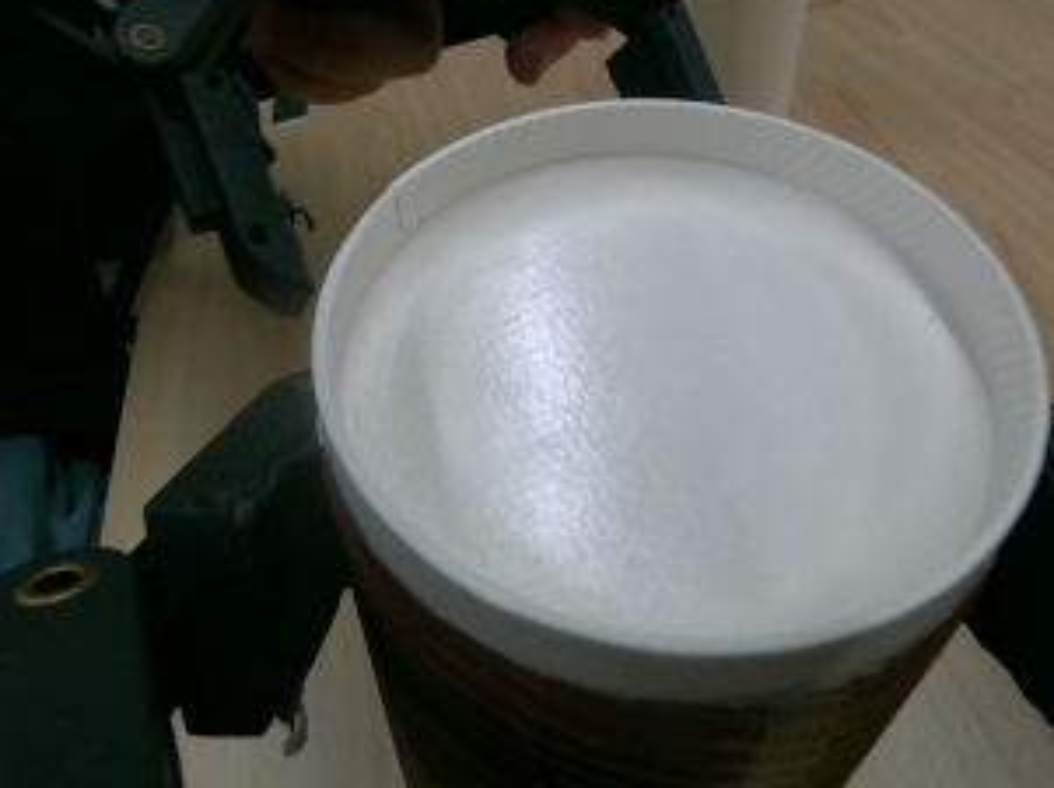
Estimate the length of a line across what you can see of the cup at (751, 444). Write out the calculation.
Actual size ≈ 6.3 cm
Edge pixels: (323, 444), (1041, 444)
Apparent size = 1041 - 323 = 718 px
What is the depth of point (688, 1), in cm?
29.0
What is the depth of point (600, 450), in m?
0.072
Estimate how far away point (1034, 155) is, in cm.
32.0
